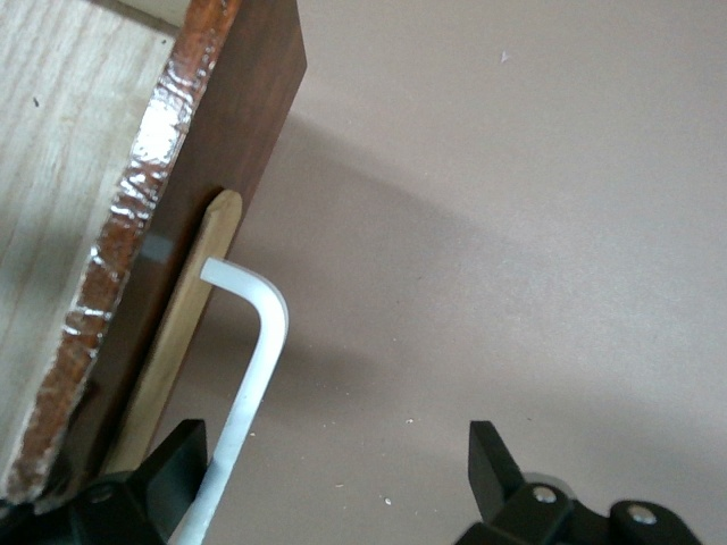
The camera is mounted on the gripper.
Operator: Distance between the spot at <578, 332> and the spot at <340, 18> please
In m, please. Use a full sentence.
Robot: The distance of the spot at <578, 332> from the spot at <340, 18> is about 0.248 metres.
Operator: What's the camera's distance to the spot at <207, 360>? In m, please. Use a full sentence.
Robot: The camera is separated from the spot at <207, 360> by 0.278 metres.
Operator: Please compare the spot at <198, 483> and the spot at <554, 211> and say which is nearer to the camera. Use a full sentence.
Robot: Out of the spot at <198, 483> and the spot at <554, 211>, closest to the camera is the spot at <198, 483>.
